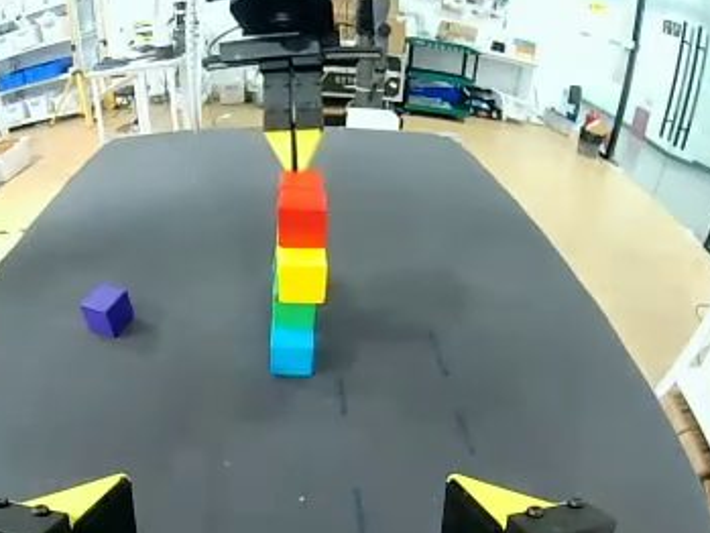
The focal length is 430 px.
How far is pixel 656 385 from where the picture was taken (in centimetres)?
142.9

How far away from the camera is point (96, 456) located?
222mm

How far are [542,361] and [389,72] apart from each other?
3865mm

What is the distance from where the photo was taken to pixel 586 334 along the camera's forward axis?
380mm

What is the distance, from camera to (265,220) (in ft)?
1.582

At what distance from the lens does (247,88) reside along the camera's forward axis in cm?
390.4

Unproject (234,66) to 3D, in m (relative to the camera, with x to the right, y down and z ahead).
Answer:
(-0.087, -0.159, 0.299)

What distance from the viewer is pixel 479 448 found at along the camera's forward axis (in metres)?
0.267

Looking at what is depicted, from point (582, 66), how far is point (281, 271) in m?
5.490

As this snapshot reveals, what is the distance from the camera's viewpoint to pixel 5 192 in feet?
7.497

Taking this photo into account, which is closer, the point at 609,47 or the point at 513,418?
the point at 513,418

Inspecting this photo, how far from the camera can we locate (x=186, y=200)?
1.682ft

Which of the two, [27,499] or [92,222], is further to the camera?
[92,222]

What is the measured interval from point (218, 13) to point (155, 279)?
13.800 ft

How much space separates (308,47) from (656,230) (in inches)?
134.16

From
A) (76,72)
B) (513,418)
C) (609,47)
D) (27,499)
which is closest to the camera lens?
(27,499)

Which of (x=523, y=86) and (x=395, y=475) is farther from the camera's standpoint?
(x=523, y=86)

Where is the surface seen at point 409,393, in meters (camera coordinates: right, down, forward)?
(0.041, 0.091, 0.302)

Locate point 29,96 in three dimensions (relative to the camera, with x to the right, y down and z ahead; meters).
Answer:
(-3.442, -2.068, 3.474)

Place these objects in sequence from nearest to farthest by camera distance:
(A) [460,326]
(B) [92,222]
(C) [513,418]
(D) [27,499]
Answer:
(D) [27,499] < (C) [513,418] < (A) [460,326] < (B) [92,222]

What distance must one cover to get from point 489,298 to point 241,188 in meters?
0.341

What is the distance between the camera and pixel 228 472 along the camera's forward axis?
0.759 feet

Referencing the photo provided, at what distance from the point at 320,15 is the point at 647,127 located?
5.024m
